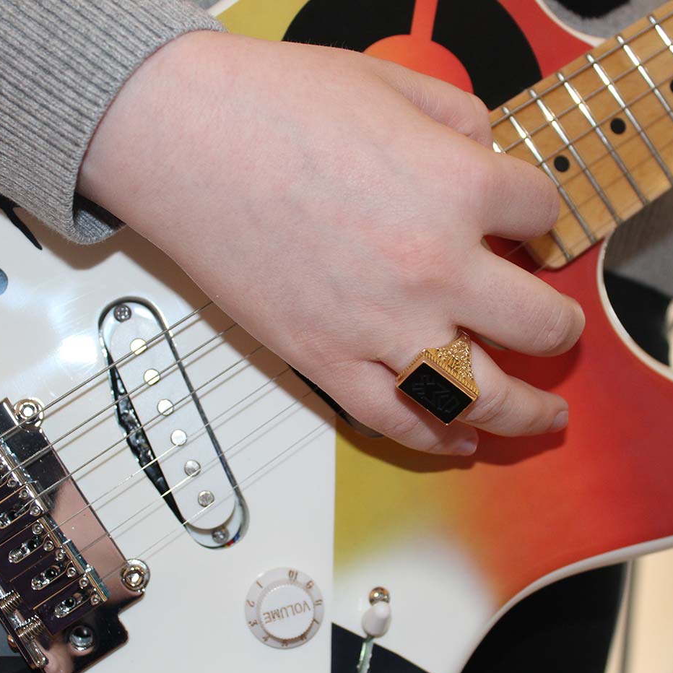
From the image, the width of the gold signet ring is estimated at 21 mm.
The depth at the tremolo bridge seen at (27,541) is 317 mm.
The distance between the lens and the gold signet ring is 288 mm.
